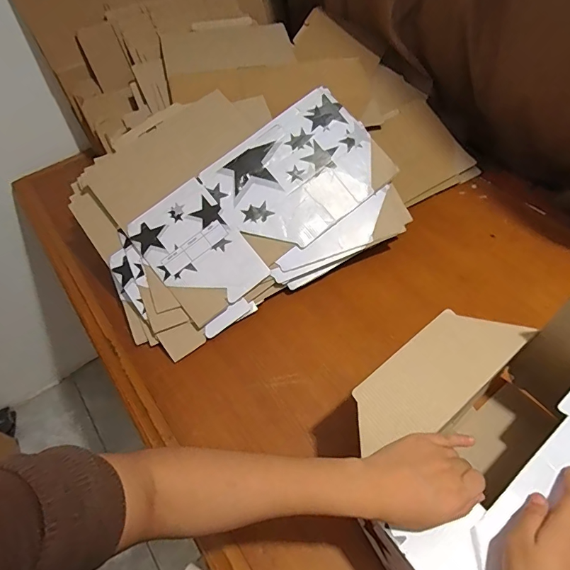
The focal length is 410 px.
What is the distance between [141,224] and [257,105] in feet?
0.97

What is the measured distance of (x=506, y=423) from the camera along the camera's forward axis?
53.4 centimetres

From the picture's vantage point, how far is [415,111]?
0.86 meters

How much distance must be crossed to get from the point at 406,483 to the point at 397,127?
691 mm

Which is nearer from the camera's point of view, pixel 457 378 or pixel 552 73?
pixel 457 378

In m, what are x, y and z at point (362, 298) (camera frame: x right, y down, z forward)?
(0.126, 0.022, 0.670)

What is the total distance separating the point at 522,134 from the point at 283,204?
1.669 feet

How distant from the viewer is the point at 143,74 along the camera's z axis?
0.85 metres

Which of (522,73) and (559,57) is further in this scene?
(522,73)

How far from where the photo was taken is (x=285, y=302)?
673 millimetres

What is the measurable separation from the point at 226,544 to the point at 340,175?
54.3cm

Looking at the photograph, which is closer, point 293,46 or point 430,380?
point 430,380

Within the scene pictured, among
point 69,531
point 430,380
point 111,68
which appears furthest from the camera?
point 111,68

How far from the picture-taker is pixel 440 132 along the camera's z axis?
0.86 meters

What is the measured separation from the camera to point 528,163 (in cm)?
84.0

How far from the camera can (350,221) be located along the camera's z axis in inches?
26.53

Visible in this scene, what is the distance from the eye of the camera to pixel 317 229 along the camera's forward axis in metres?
0.67

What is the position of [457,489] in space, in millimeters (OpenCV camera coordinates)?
(152, 180, 367)

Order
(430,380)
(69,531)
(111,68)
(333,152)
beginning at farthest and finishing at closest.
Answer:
(111,68) > (333,152) > (430,380) > (69,531)

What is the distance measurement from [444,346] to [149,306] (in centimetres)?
42.7

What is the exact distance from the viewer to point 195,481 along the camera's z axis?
0.34 m

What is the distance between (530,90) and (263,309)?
601 millimetres

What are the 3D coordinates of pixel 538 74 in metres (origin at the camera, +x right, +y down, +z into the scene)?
(0.425, -0.352, 0.682)
